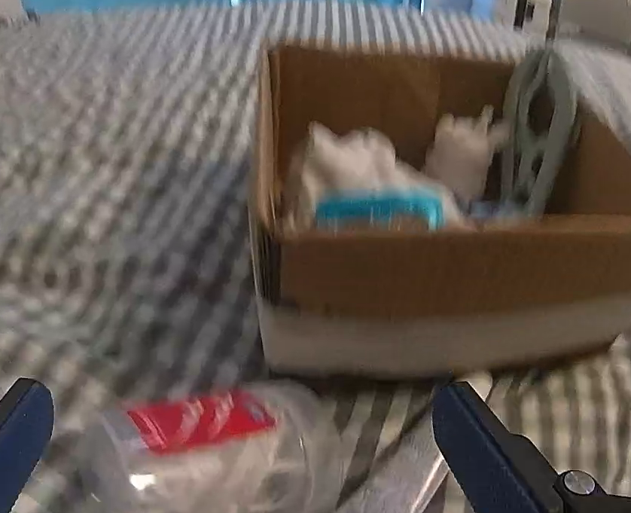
**In this photo, does the cardboard box at <471, 264> lie less than 8 centimetres from the point the shot was taken from?**
No.

**The red label at <205, 422> and the white tube at <400, 490>: distance? [cm]**
8.8 centimetres.

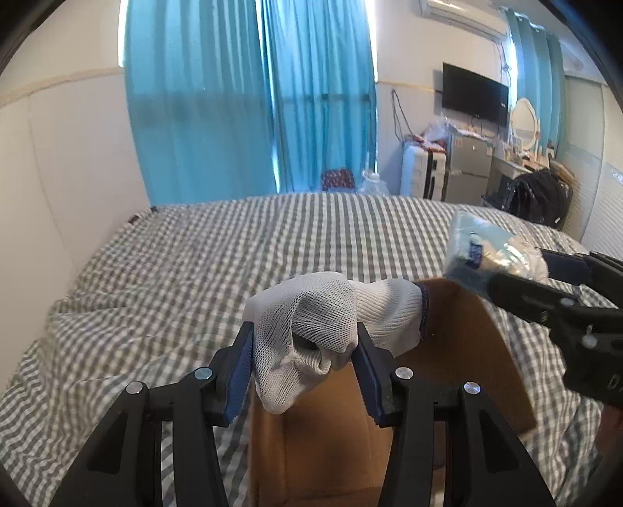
**In this photo, does point <211, 101> lie less than 71 centimetres from the point the shot was taken from?**
No.

**The dark-edged cuff at <410, 313> and point <195, 162>: distance? [cm]**
106.9 centimetres.

